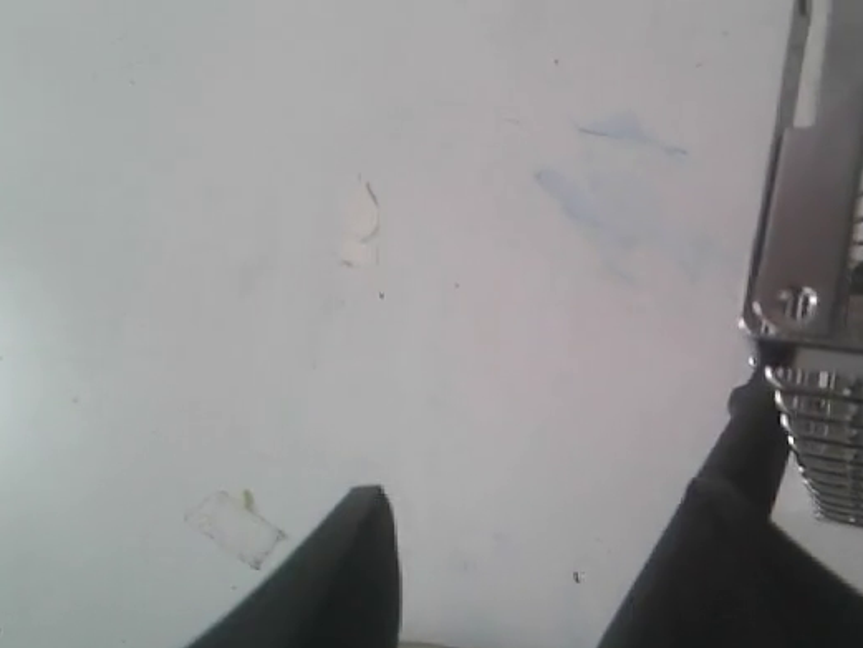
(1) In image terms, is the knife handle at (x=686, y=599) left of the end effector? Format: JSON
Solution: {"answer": false}
